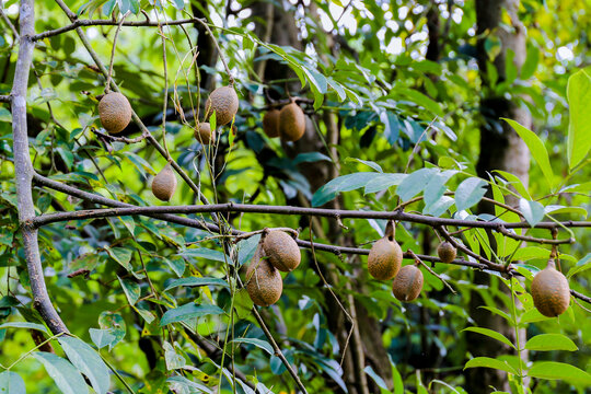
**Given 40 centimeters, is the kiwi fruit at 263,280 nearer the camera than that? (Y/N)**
N

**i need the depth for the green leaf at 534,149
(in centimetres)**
89.6 centimeters

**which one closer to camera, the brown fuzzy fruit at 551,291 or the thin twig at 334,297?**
The brown fuzzy fruit

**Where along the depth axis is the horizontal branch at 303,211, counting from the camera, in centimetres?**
80.3 centimeters

